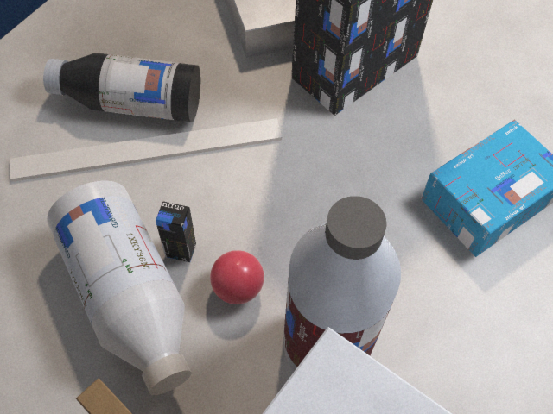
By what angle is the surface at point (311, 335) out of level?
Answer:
90°
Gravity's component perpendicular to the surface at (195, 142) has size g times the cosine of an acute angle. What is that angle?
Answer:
0°
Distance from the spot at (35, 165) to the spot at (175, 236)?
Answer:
15.7 centimetres
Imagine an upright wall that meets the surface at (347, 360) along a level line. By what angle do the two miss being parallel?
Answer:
90°
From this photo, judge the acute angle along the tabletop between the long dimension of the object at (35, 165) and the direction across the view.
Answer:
11°
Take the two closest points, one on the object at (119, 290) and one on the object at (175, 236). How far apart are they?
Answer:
0.6 centimetres
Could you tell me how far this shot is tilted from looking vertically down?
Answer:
30°
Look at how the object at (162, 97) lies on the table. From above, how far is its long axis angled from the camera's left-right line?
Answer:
8°
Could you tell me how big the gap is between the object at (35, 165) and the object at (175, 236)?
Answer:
7.8 centimetres
